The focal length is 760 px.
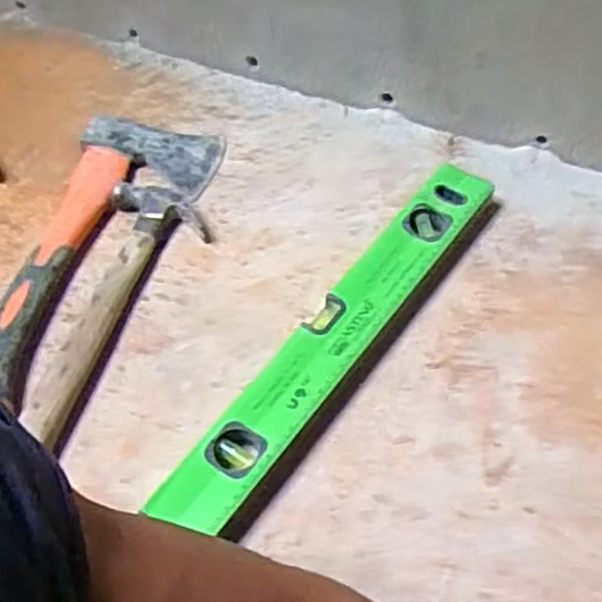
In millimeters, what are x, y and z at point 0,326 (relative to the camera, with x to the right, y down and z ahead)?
(-258, 23, 666)

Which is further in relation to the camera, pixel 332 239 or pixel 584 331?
pixel 332 239

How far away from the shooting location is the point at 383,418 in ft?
2.06

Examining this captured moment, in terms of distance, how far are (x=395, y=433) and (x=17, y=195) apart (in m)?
0.48

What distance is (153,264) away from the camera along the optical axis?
0.74 meters

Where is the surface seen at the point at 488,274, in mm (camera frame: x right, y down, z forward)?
(179, -24, 723)

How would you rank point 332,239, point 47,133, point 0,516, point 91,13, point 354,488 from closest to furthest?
point 0,516
point 354,488
point 332,239
point 47,133
point 91,13

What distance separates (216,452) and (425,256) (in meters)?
0.27

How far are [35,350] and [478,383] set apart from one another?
0.39 meters

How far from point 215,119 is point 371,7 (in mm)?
211

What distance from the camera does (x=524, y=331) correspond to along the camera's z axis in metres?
0.68

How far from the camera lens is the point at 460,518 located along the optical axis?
0.57 meters

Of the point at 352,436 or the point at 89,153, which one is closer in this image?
the point at 352,436

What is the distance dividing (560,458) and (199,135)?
514 mm

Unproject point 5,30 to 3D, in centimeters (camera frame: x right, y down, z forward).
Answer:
(-38.2, -34.8, 102.7)

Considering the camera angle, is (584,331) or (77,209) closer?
(584,331)

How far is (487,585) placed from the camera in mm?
539

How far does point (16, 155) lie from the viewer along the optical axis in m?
0.86

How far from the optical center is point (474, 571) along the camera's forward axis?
0.55 meters

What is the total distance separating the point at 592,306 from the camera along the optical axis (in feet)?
2.27

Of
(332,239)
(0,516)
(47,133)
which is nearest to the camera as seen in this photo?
(0,516)

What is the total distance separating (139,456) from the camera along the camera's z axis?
0.62 meters

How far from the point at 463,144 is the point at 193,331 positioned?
14.47 inches
